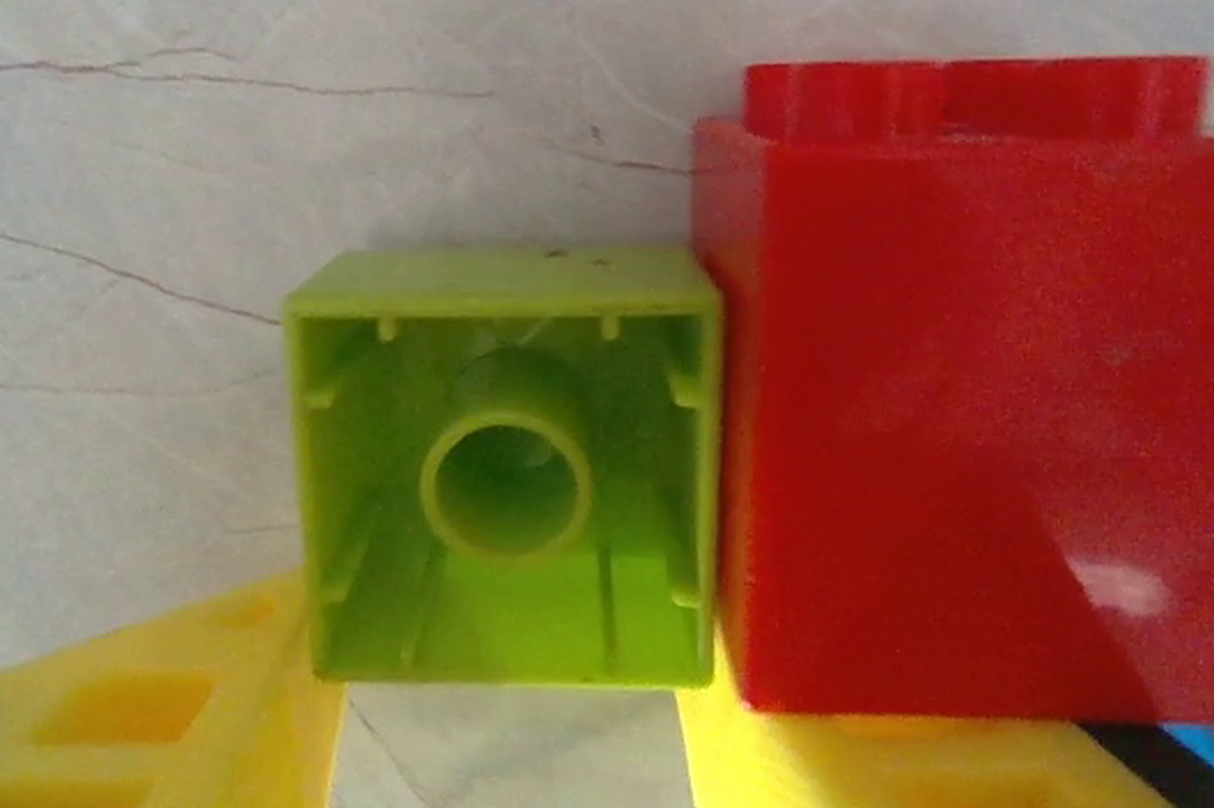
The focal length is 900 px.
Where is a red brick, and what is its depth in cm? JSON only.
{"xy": [965, 407], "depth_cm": 5.3}
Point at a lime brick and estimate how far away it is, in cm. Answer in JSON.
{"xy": [503, 490], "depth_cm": 7.7}
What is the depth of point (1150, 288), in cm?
5.1
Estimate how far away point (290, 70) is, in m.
0.084
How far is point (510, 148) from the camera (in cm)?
8.4
